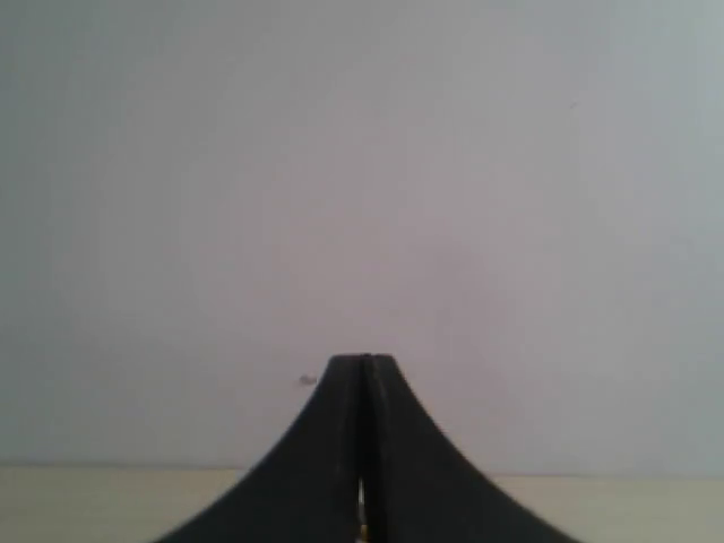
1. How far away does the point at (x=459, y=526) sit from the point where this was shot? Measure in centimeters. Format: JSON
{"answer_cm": 6.1}
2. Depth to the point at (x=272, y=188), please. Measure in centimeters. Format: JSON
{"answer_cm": 58.7}
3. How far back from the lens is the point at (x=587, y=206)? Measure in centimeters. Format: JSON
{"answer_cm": 66.1}
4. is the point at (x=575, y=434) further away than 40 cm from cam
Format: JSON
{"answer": true}
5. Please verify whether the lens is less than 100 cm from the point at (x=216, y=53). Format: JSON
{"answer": true}
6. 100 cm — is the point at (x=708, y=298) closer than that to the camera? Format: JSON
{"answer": true}
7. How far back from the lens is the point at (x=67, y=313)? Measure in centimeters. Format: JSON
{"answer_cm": 58.0}
